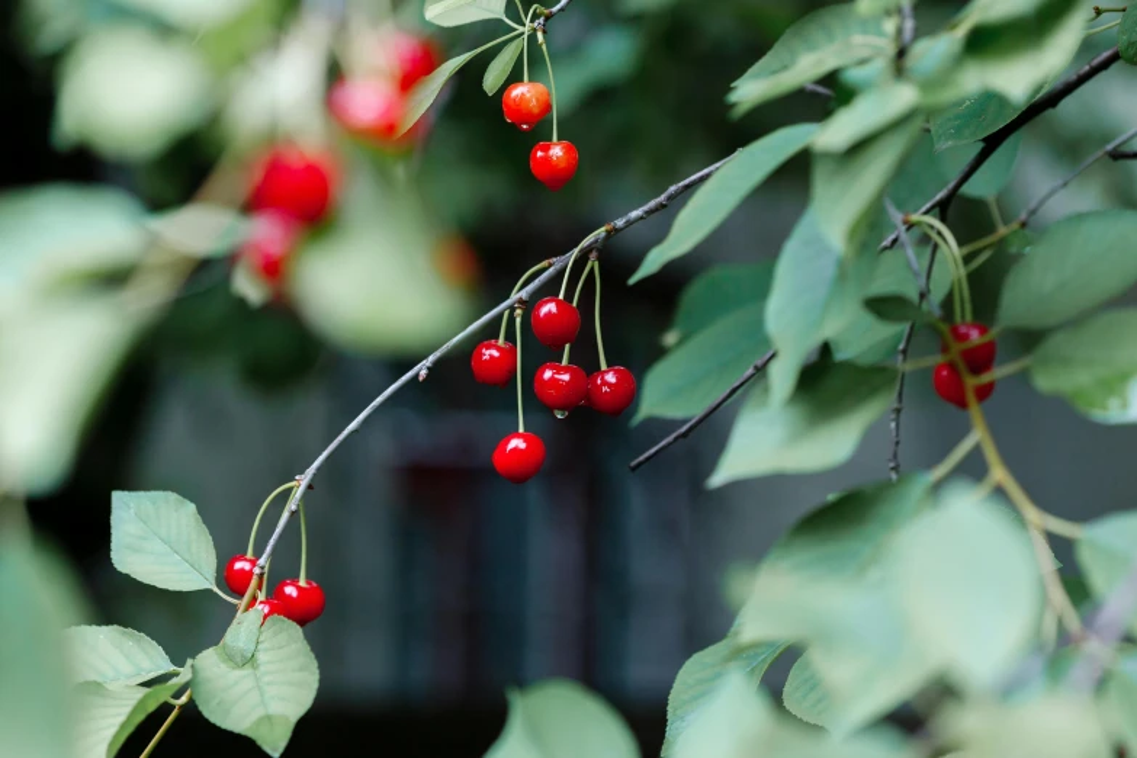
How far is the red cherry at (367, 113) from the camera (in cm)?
91.3
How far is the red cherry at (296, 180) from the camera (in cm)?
83.3
